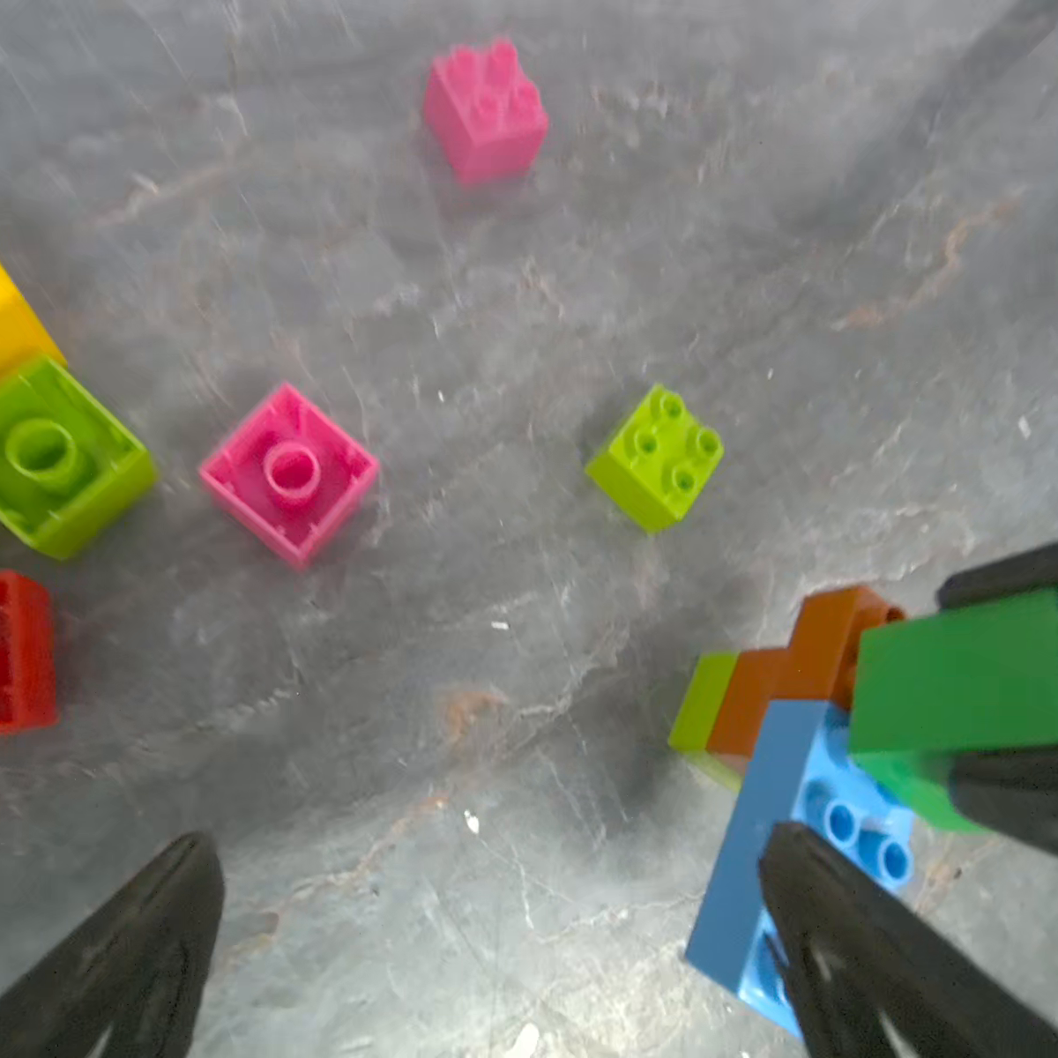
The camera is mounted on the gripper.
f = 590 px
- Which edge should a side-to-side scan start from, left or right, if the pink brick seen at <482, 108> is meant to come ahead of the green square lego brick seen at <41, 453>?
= right
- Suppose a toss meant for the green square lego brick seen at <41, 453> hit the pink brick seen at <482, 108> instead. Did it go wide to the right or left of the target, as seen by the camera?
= right
